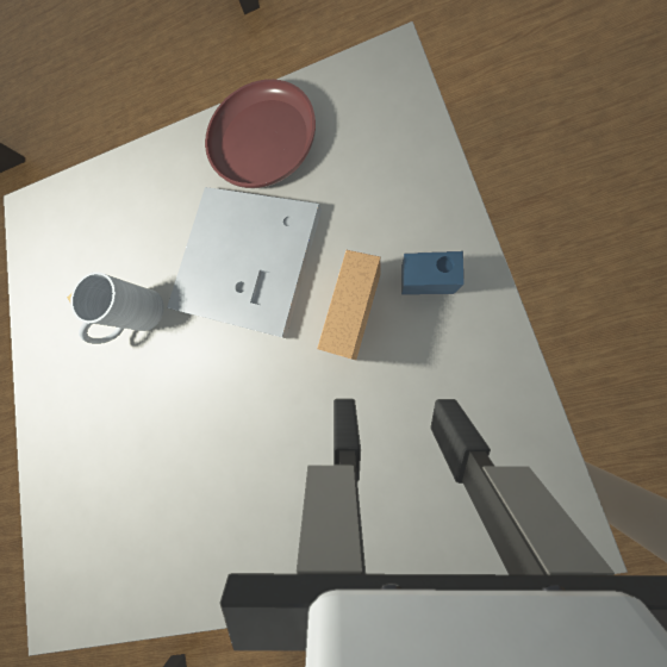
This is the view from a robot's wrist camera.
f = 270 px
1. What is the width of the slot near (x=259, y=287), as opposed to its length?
17 mm
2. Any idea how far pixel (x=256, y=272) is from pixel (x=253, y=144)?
232 mm
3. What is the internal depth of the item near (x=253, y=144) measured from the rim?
19 mm
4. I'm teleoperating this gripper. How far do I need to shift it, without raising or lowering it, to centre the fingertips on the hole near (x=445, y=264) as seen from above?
170 mm
